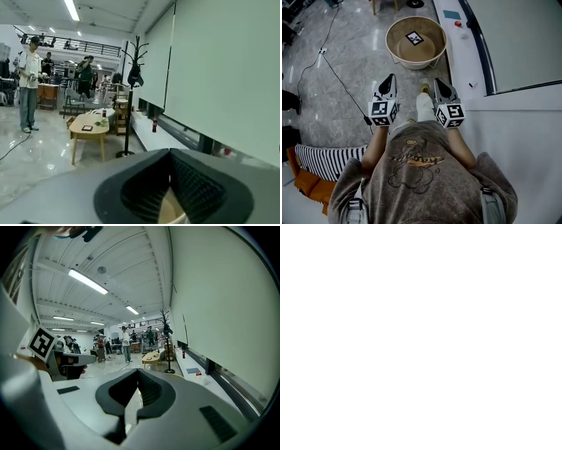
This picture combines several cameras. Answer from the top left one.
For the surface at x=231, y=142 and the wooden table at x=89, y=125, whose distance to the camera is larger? The wooden table at x=89, y=125 is more distant.
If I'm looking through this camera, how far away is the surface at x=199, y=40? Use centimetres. Roughly 111.3 cm.
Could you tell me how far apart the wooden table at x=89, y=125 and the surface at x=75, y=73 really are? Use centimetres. Straight line: 464.1 cm.
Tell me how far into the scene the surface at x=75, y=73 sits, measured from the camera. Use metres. It's 5.512 m away.
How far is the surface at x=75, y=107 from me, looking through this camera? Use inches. About 147.7 in.
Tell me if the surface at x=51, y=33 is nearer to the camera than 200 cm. no
